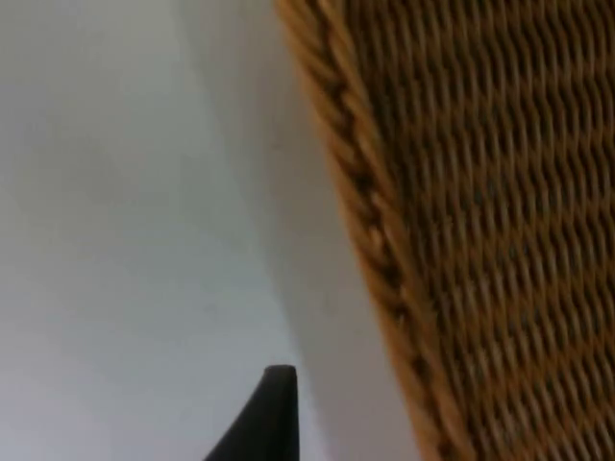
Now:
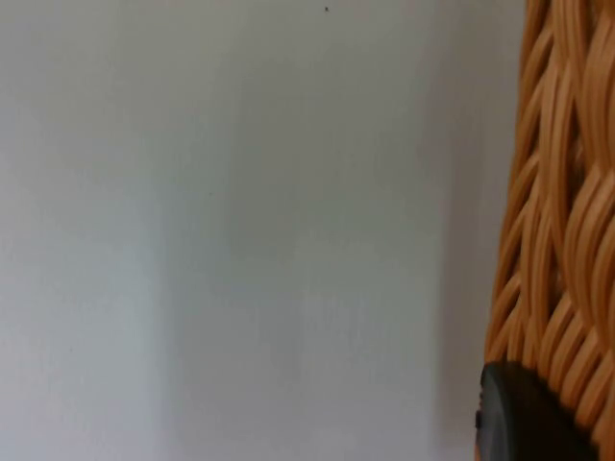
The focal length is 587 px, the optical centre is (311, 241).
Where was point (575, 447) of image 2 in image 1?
on the gripper
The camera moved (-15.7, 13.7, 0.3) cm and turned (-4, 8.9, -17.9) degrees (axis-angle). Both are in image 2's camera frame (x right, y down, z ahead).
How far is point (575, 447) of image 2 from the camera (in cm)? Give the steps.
Match in image 1: it moves with the camera, so can't triangulate
Depth ~ 11.0 cm
